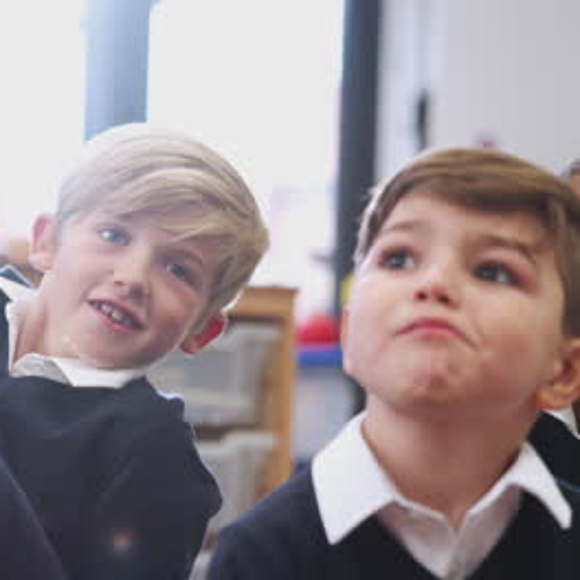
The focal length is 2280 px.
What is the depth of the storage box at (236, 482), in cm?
328.7
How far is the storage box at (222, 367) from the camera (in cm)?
326.0
